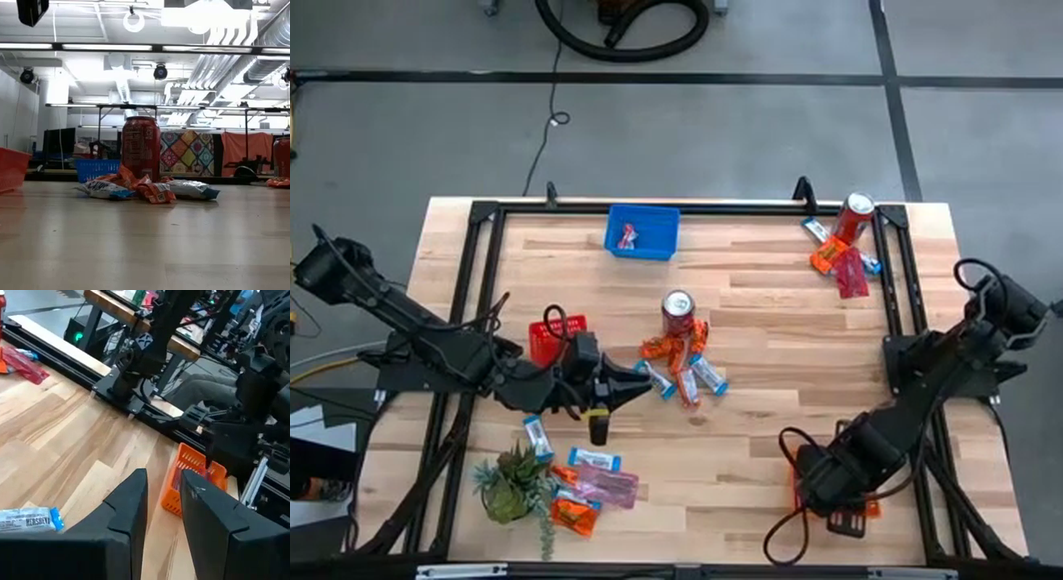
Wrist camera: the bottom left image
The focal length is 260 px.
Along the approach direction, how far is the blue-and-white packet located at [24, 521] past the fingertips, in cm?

16.6 cm

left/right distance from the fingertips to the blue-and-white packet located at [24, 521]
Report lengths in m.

Left: 0.155 m

